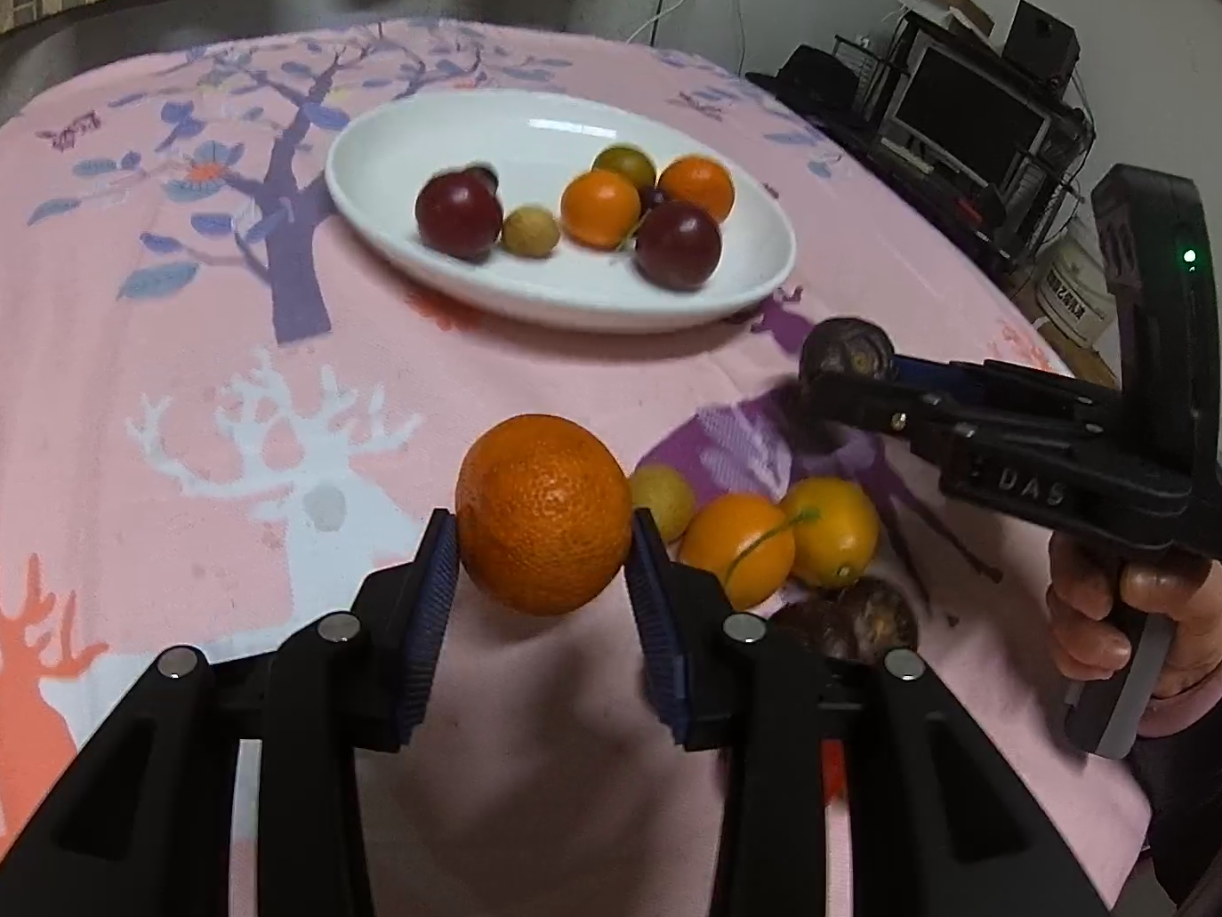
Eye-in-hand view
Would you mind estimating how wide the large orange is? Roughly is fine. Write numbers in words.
Thirty-eight millimetres.
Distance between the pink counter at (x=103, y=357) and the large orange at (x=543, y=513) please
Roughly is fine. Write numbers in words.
One hundred ninety-three millimetres.
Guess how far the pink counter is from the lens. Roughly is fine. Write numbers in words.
One hundred seventy-one millimetres.
